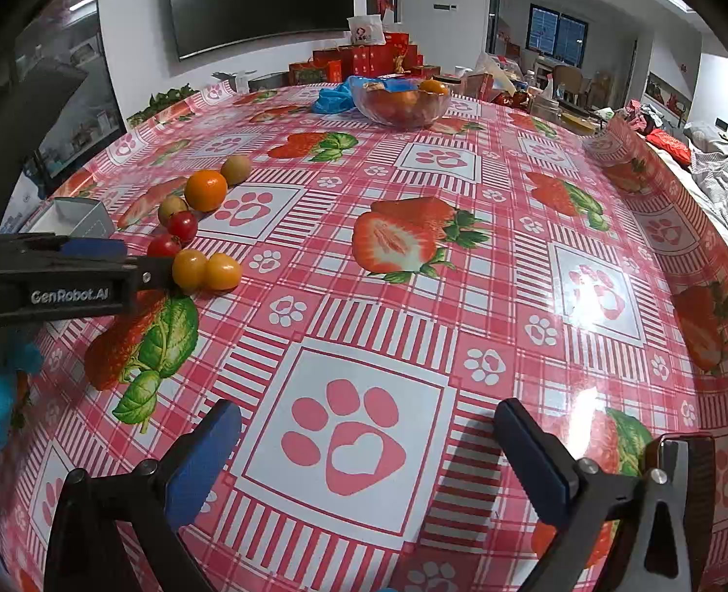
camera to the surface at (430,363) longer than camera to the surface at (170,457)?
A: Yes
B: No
A
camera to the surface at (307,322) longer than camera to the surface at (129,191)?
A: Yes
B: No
B
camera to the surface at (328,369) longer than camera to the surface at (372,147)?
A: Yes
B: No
B
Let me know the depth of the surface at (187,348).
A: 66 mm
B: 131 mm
B
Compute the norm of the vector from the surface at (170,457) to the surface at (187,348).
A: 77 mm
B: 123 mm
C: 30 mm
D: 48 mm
A
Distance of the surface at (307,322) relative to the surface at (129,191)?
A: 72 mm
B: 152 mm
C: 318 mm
C
